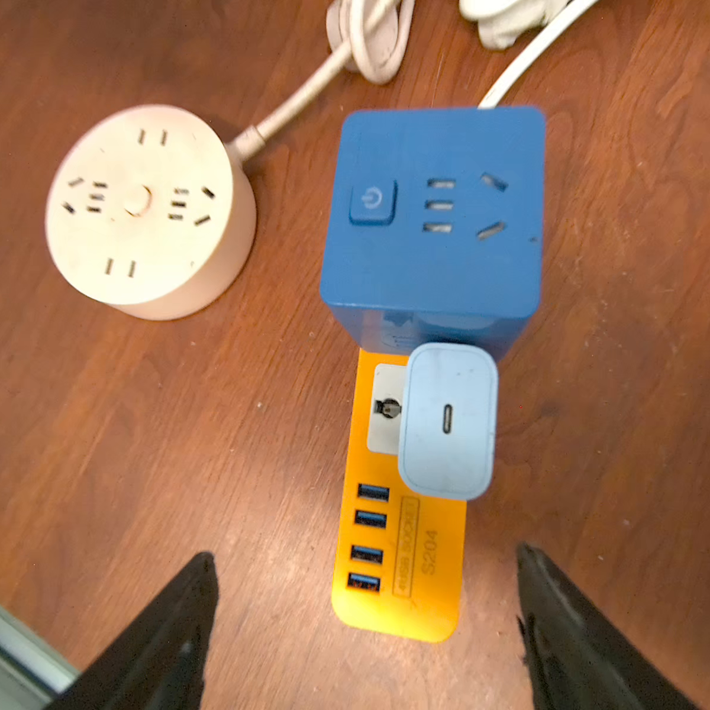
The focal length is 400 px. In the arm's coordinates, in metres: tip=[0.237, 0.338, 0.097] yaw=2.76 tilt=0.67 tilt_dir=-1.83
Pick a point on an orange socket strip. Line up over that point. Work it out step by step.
Orange socket strip: at (428, 552)
Spot straight below the gripper: (390, 523)
Gap right in the image ≈ 0.014 m
Gap up in the image ≈ -0.010 m
Image right, in the arm's axes = (cos(yaw), sin(yaw)) = (cos(2.76), sin(2.76)) = (-0.928, 0.372)
Image up, in the arm's axes = (-sin(yaw), cos(yaw)) = (-0.372, -0.928)
Move = gap right · image right + gap up · image up = 0.014 · (-0.928, 0.372) + (-0.010) · (-0.372, -0.928) = (-0.009, 0.014) m
Goal = tip + move = (0.237, 0.338) + (-0.009, 0.014) = (0.228, 0.352) m
Distance to move = √((-0.009)² + 0.014²) = 0.017 m
Lined up before the move (within 0.02 m)? 0.017 < 0.02, so yes
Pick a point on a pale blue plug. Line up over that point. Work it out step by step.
Pale blue plug: at (448, 420)
Spot straight below the gripper: (390, 523)
Gap right in the image ≈ 0.019 m
Gap up in the image ≈ 0.035 m
Image right, in the arm's axes = (cos(yaw), sin(yaw)) = (cos(2.76), sin(2.76)) = (-0.928, 0.372)
Image up, in the arm's axes = (-sin(yaw), cos(yaw)) = (-0.372, -0.928)
Move = gap right · image right + gap up · image up = 0.019 · (-0.928, 0.372) + 0.035 · (-0.372, -0.928) = (-0.031, -0.025) m
Goal = tip + move = (0.237, 0.338) + (-0.031, -0.025) = (0.206, 0.313) m
Distance to move = √((-0.031)² + (-0.025)²) = 0.040 m
Lined up before the move (within 0.02 m)? 0.040 ≥ 0.02, so no
